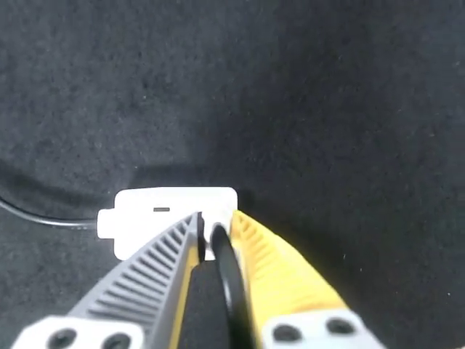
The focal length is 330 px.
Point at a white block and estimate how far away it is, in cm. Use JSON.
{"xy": [145, 218], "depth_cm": 12.5}
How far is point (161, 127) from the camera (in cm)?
11.9
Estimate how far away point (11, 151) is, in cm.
11.8
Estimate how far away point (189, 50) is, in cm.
11.3
